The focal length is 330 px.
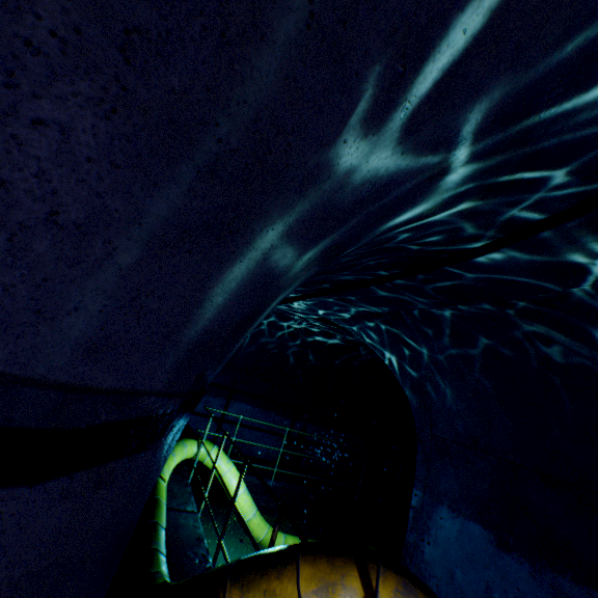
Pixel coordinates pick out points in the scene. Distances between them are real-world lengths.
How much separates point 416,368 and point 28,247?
19.4 ft

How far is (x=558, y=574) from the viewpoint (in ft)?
12.2

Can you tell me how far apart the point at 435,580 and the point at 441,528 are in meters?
0.67

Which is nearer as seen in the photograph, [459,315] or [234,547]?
[459,315]

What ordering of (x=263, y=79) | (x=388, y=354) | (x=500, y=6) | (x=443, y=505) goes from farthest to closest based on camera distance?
1. (x=388, y=354)
2. (x=443, y=505)
3. (x=500, y=6)
4. (x=263, y=79)

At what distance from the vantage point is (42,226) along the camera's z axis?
21.5 inches

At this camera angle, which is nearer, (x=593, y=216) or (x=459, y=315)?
(x=593, y=216)

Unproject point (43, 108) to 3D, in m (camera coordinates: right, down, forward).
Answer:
(-0.37, -0.28, 0.47)

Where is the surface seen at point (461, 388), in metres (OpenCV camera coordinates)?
(2.44, 1.35, 5.07)

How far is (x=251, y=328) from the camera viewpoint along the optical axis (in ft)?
4.86

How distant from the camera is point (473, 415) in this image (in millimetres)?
4971

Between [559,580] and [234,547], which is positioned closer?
[559,580]

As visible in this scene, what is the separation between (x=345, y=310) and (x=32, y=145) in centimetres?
543

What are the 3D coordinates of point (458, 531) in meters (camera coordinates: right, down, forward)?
(2.28, 3.32, 4.85)

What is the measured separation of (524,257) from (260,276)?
2.32m

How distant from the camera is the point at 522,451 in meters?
4.34

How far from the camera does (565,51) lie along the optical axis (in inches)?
38.3

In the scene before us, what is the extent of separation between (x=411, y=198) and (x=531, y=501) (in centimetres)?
462

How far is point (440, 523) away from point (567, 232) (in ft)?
16.0

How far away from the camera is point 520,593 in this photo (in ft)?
13.0

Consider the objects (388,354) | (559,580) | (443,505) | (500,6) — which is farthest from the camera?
(388,354)

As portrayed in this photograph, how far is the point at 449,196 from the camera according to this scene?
1.65m

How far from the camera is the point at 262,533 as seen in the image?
6.49 meters
